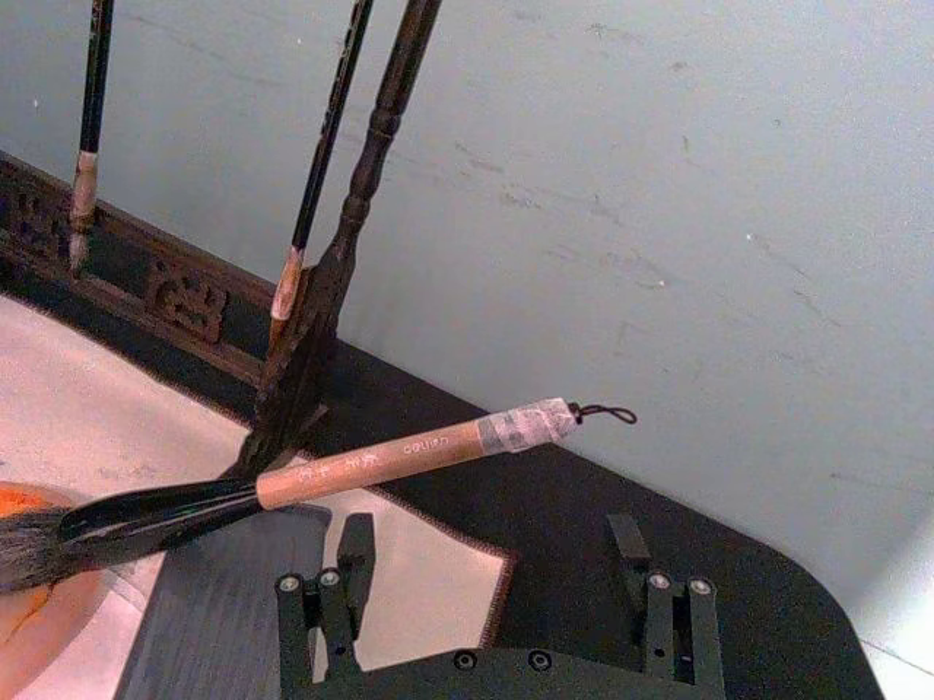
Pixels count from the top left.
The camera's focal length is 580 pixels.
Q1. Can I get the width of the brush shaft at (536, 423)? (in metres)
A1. Just about 0.013 metres.

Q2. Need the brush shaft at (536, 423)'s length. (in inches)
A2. Somewhere around 4.5 inches.

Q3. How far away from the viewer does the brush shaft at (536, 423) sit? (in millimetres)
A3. 198 millimetres, roughly.

